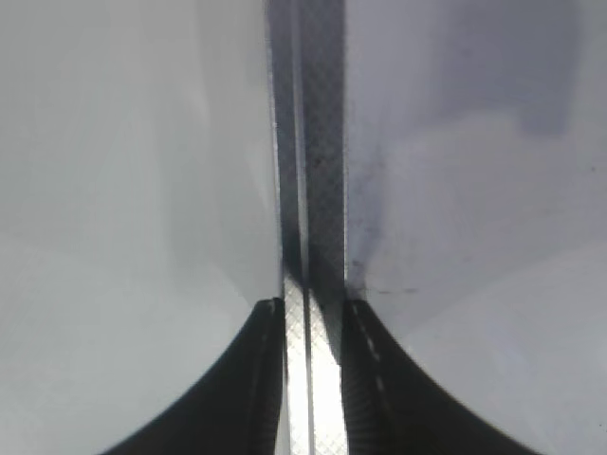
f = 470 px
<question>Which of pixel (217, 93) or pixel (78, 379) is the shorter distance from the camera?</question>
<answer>pixel (217, 93)</answer>
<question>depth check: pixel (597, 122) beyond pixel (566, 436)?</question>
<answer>no</answer>
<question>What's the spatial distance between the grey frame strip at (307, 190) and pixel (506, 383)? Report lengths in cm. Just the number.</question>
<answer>7.9</answer>
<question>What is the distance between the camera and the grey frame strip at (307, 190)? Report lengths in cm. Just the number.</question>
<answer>11.0</answer>
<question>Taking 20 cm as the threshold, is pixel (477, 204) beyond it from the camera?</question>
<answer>no</answer>
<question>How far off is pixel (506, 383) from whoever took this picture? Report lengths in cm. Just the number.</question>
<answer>13.0</answer>
